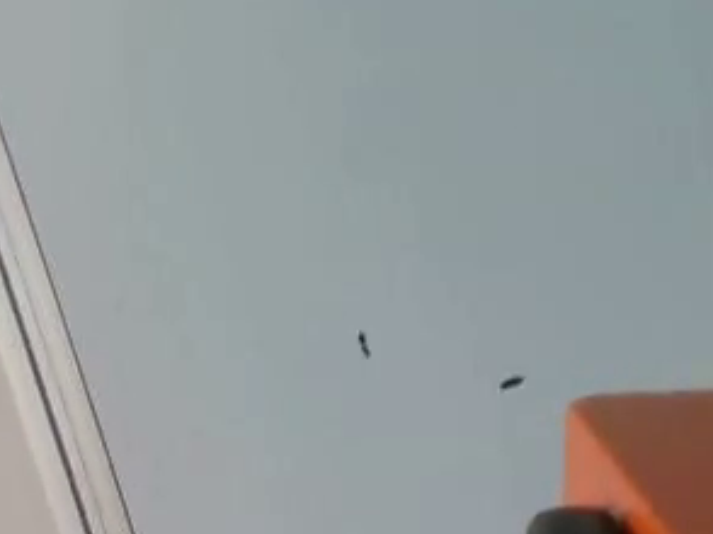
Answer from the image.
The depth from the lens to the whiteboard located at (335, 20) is 37.6 centimeters.
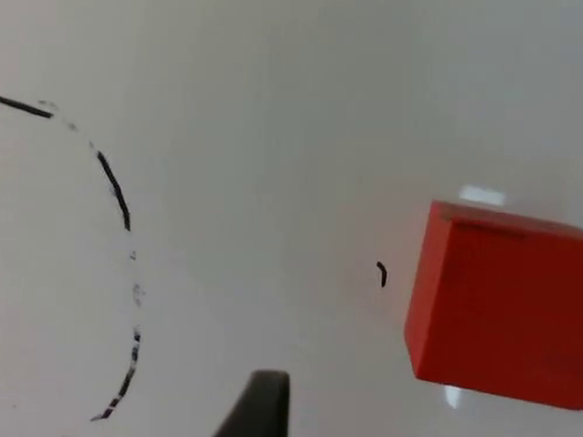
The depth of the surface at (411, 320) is 23.5 centimeters.
